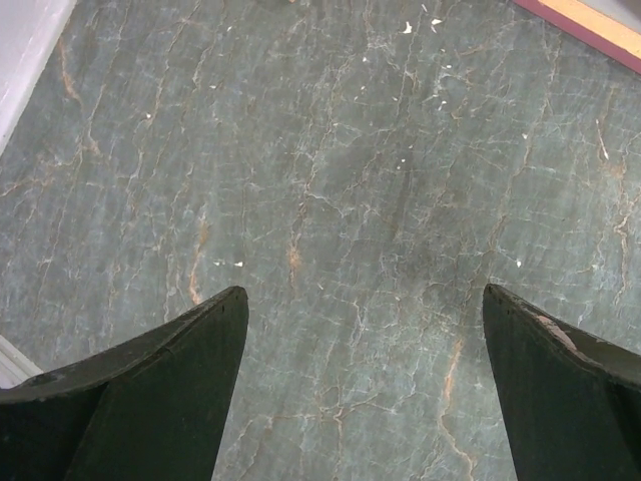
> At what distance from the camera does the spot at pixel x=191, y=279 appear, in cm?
The depth is 44.7 centimetres.
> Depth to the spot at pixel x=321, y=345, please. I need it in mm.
Estimated at 400 millimetres.
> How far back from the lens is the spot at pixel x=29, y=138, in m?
Estimated at 0.522 metres.
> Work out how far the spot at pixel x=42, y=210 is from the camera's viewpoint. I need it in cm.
Around 51.4 centimetres.
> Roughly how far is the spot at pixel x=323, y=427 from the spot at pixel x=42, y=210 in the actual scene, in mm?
Best guess: 388 millimetres.
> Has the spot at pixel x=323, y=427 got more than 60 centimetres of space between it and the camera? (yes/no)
No.
